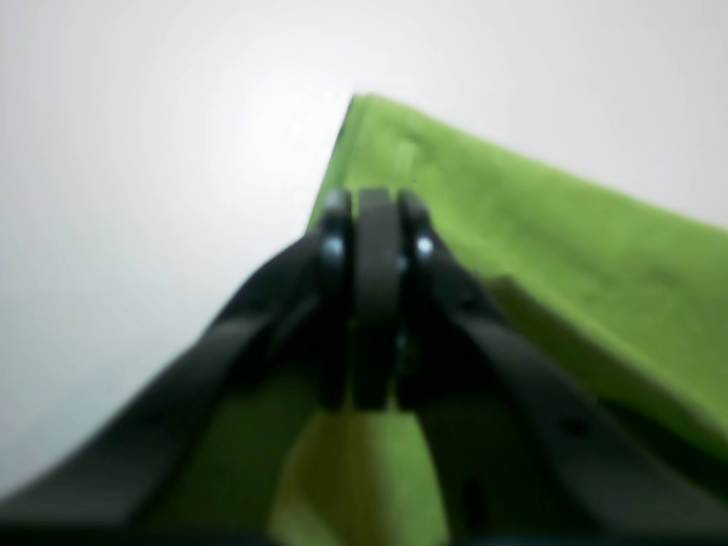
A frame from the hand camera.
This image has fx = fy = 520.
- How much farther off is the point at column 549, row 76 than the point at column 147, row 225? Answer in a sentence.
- The difference in camera distance, the point at column 549, row 76 minus the point at column 147, row 225, is 3.3 cm.
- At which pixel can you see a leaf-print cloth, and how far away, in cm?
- I'd need a view that shows the leaf-print cloth, and this one doesn't.
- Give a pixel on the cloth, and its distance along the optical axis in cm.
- column 649, row 309, 16.8 cm
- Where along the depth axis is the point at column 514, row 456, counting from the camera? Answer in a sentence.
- The estimated depth of the point at column 514, row 456 from the camera is 6.5 cm.
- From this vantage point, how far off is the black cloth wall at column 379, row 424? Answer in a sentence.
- I can't see the black cloth wall here.
